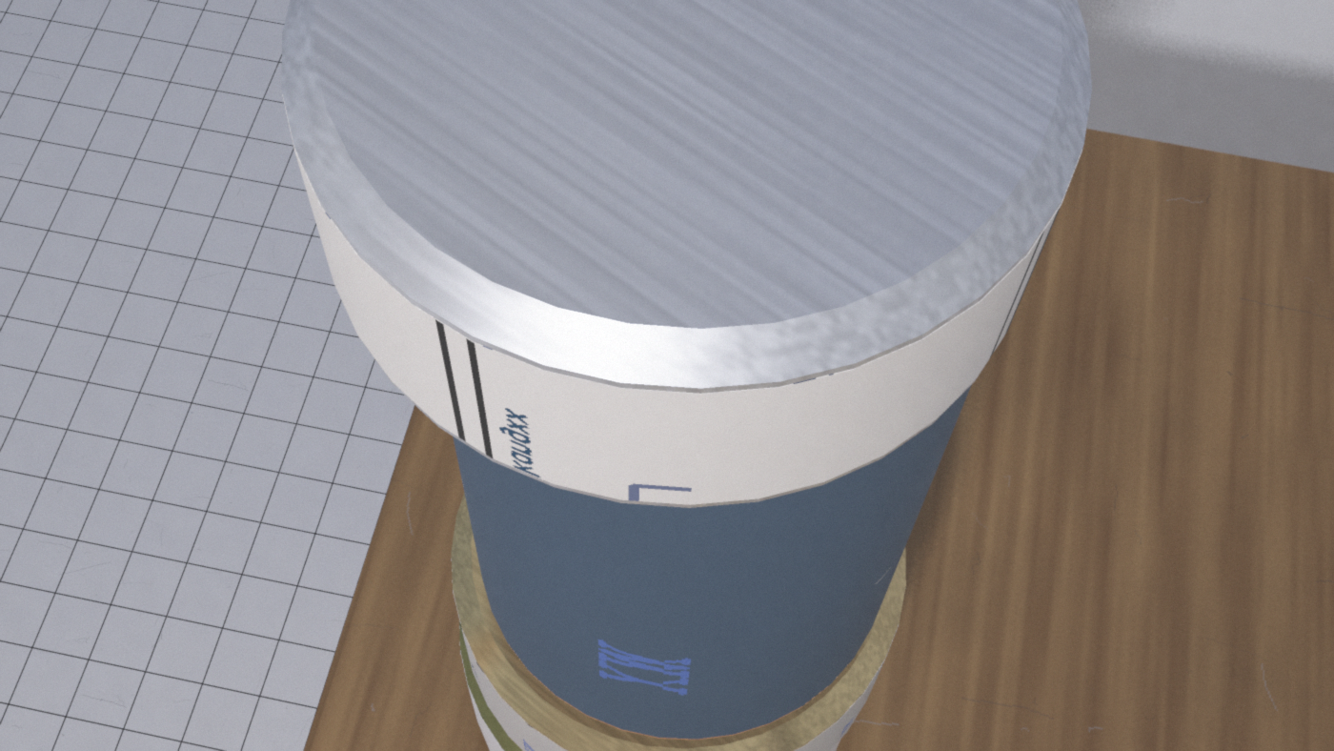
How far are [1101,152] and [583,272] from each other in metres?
0.309

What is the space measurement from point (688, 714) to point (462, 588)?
54 mm

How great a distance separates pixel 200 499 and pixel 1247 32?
0.793 meters

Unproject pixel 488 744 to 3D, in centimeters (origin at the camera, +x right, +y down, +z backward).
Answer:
(-3.8, 7.8, -33.1)

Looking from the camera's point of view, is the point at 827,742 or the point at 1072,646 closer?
the point at 827,742

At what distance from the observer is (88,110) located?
4.216 feet

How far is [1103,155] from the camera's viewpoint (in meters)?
0.423

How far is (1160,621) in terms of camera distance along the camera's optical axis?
0.359m

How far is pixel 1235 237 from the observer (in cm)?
41.1

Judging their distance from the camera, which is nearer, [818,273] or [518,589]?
[818,273]

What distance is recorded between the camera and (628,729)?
26.7 cm

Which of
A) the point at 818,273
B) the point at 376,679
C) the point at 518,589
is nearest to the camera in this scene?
the point at 818,273

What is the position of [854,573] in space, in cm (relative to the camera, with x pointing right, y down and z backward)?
(2.6, 2.8, -21.9)

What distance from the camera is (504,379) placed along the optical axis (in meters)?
0.152

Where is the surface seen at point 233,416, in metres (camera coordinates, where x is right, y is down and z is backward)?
(-0.318, 0.030, -1.154)

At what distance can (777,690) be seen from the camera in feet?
0.828

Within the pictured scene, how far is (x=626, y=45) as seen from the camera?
159 mm

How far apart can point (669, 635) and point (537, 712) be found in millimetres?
63

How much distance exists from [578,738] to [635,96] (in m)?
0.149

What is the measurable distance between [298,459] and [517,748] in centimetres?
86.3

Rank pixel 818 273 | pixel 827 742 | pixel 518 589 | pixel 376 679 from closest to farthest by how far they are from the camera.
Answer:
pixel 818 273 → pixel 518 589 → pixel 827 742 → pixel 376 679

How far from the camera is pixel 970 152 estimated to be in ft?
0.506
